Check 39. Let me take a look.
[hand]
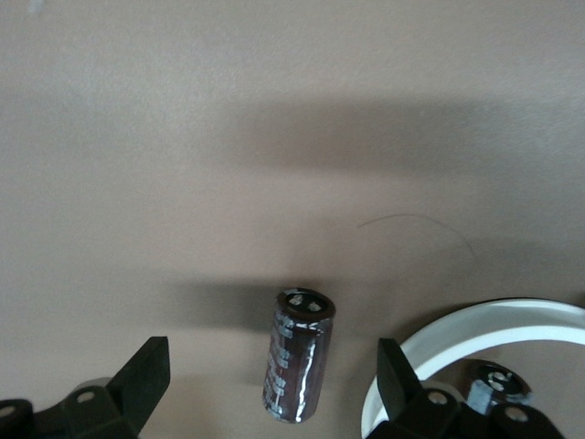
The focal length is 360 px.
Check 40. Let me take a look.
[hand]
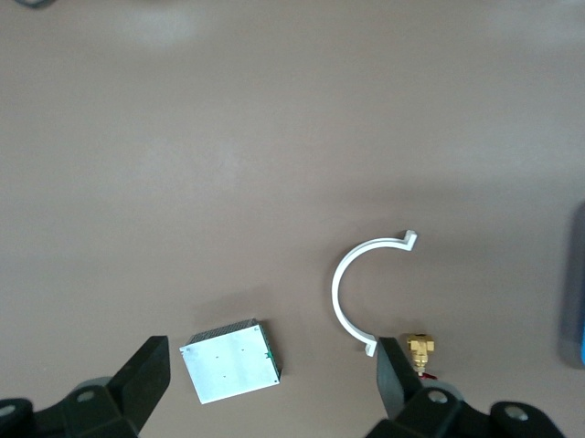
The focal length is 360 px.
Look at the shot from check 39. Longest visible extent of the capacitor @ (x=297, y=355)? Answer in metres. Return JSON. {"value_m": 0.067}
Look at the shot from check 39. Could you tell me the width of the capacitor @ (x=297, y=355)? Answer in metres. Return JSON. {"value_m": 0.029}
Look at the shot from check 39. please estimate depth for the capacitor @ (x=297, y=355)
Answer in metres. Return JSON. {"value_m": 0.167}
